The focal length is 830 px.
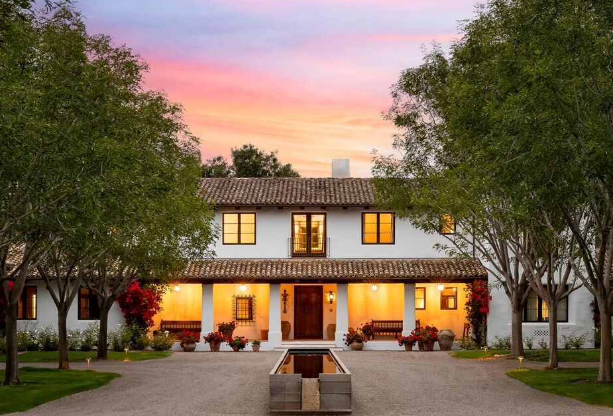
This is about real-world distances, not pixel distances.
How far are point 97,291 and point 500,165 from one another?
53.8ft

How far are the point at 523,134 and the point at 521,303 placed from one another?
13.0 meters

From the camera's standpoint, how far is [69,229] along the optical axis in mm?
17531

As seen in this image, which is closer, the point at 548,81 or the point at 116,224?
the point at 548,81

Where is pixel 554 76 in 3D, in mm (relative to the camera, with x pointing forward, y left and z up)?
(17753, -5314, 2820)

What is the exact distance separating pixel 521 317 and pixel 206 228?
11.7m

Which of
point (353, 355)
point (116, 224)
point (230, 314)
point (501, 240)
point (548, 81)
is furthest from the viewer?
point (230, 314)

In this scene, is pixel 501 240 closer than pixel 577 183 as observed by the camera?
No

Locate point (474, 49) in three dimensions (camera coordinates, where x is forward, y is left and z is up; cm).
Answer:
(2513, -510, 481)

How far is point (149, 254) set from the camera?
2644cm

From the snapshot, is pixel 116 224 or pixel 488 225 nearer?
pixel 116 224

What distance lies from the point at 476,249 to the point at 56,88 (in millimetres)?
23642

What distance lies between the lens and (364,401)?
1960cm

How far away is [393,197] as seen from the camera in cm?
3273

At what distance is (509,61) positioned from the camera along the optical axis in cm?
1995

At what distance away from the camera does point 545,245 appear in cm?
2543

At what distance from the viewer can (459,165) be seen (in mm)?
25927

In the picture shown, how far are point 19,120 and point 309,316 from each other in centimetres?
2465

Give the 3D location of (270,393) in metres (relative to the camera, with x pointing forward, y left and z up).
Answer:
(17.66, 0.76, -3.97)

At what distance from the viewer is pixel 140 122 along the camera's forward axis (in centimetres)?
2490

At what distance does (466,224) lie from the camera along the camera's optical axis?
31.9 meters

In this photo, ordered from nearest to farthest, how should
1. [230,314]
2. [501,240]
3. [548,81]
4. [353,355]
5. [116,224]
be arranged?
1. [548,81]
2. [116,224]
3. [501,240]
4. [353,355]
5. [230,314]

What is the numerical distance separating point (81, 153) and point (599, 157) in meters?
11.1
